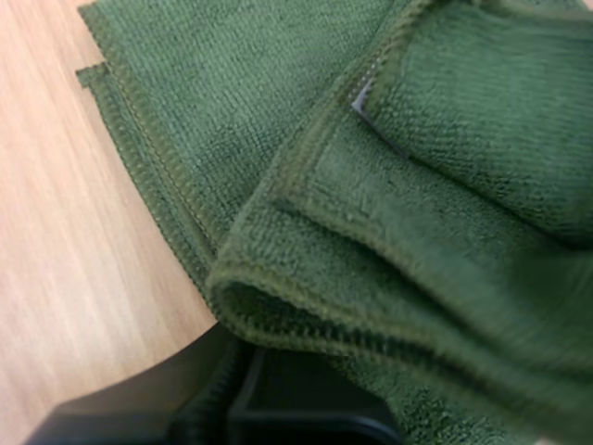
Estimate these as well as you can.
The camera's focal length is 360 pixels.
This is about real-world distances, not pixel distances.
How far would I have to move to get from the point at (121, 110) to the point at (71, 64) in a straight line?

0.9 in

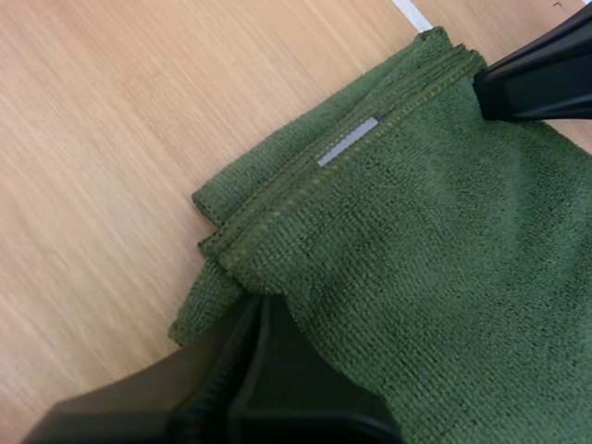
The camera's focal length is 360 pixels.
How far would I have to move to get from the small grey label seen at (347, 143) to the point at (129, 162) in a straight line?
A. 3.3 in
B. 15.0 in
C. 7.0 in

A

